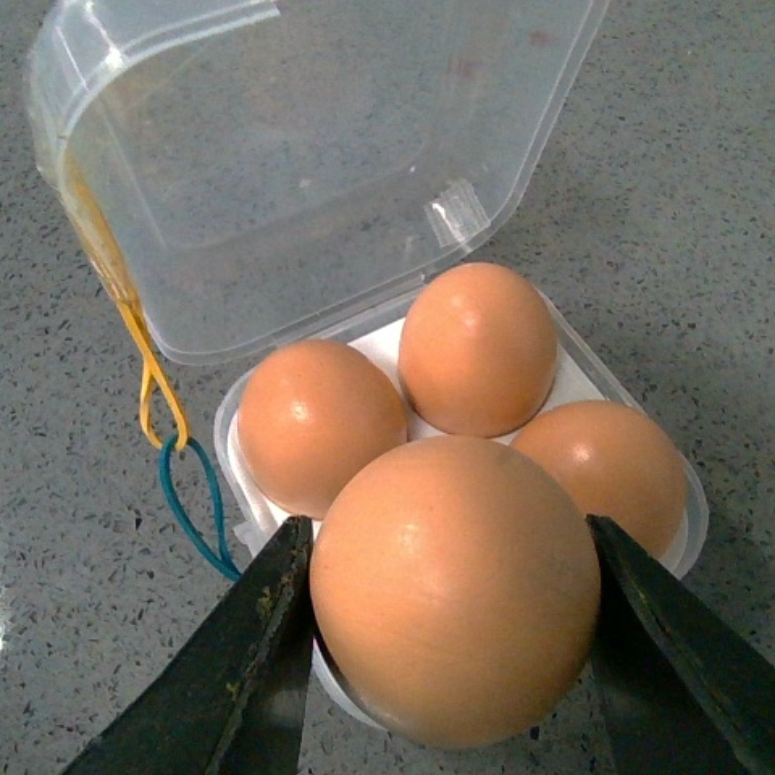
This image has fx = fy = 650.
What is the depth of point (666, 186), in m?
0.251
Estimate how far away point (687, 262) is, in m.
0.230
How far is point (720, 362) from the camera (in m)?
0.207
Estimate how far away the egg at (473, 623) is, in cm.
8.2
